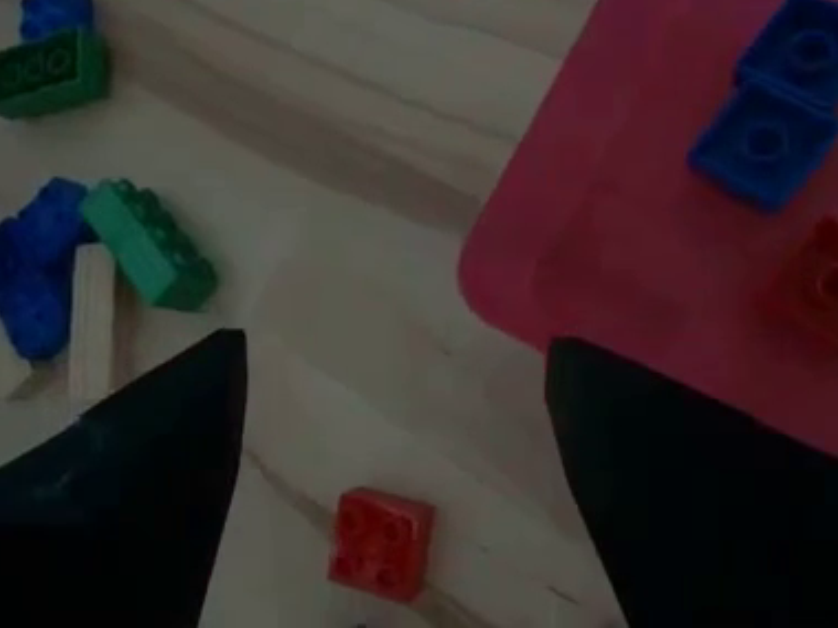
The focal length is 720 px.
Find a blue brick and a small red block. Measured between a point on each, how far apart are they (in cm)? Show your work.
Blue brick: pixel (764, 144), depth ≈ 23.4 cm
Small red block: pixel (382, 521), depth ≈ 26.1 cm
Difference across the image ≈ 18.2 cm
Depth difference = 26.1 − 23.4 = 2.7 cm
Total distance = √(difference across the image² + depth difference²) = √(18.2² + 2.7²) = 18.4 cm
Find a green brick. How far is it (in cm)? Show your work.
Location: (166, 267)
Opposite edges: (100, 186), (198, 308)
Size in the image = √((198 − 100)² + (308 − 186)²) = 156 px
Real size ≈ 7.0 cm
Distance = focal length × real size ÷ size in the image = 720 × 7.0 ÷ 156 = 32.3 cm
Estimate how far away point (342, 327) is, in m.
0.30
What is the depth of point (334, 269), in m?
0.31
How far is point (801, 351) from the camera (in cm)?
23.5
